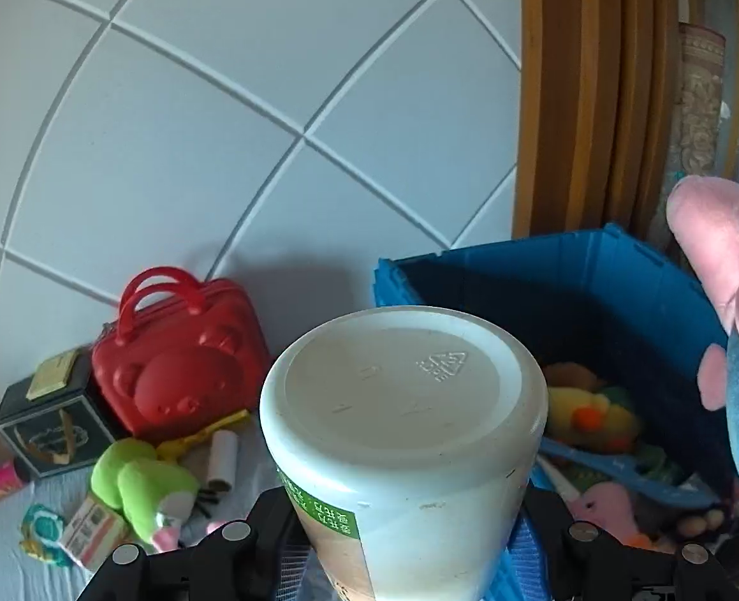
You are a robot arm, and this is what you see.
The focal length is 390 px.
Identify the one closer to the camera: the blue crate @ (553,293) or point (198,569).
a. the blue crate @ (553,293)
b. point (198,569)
b

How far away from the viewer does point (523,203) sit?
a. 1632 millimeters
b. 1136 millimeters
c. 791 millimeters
c

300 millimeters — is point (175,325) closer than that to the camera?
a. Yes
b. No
b

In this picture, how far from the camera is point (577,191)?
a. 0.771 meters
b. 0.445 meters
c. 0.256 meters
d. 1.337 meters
a

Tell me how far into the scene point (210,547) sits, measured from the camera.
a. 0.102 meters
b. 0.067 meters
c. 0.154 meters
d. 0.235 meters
b

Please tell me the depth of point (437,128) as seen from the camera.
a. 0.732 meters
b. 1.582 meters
a

